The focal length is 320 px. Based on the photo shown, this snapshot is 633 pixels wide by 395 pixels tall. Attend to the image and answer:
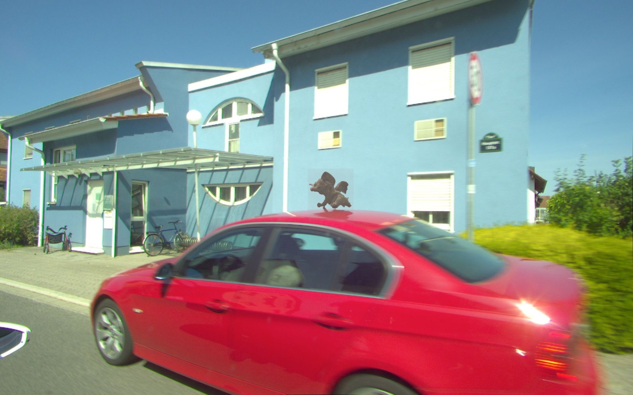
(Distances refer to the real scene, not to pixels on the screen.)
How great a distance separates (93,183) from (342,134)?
849cm

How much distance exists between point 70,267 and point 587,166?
12910mm

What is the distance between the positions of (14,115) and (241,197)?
52.6 feet

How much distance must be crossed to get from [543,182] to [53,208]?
3469cm

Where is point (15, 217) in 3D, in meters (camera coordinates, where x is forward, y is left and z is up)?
(11.71, 10.90, -0.49)

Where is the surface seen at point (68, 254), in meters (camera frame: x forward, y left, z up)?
(9.79, 7.50, -1.49)

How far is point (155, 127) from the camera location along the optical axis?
422 inches

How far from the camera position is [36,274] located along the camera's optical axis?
7009 millimetres

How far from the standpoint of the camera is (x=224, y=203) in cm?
1102

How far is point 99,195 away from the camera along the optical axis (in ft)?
34.3

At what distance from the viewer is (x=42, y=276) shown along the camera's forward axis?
6734mm

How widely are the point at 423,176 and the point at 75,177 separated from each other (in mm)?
11193

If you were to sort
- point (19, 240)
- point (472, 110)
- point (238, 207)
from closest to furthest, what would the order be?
point (472, 110)
point (238, 207)
point (19, 240)

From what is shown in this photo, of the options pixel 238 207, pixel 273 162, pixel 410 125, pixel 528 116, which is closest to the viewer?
pixel 528 116

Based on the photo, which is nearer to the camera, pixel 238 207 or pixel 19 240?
pixel 238 207

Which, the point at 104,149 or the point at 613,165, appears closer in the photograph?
the point at 104,149

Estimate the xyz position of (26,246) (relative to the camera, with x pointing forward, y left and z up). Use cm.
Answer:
(1168, 1047, -149)

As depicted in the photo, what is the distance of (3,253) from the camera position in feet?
32.2

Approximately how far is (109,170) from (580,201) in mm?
12971

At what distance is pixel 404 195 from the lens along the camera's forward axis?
7315mm

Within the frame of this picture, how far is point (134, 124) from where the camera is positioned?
10.1 metres

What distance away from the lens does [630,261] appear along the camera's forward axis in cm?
321

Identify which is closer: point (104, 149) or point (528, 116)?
point (528, 116)
